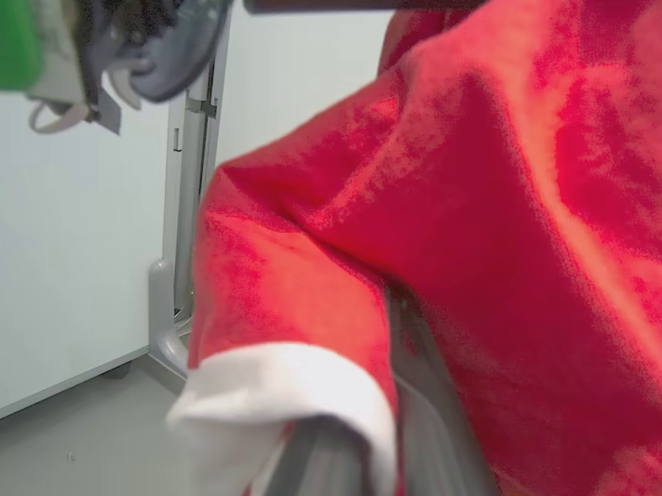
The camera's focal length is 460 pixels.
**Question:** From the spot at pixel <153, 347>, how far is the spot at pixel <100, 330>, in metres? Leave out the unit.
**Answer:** 0.114

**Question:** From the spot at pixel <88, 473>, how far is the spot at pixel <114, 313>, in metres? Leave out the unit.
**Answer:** 0.258

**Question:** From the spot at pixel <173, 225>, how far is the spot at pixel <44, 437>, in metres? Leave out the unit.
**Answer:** 0.412

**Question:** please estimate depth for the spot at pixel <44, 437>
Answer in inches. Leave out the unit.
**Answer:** 29.5

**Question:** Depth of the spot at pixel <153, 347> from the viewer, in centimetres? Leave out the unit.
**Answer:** 86.8

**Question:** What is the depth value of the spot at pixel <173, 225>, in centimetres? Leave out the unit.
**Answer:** 82.6

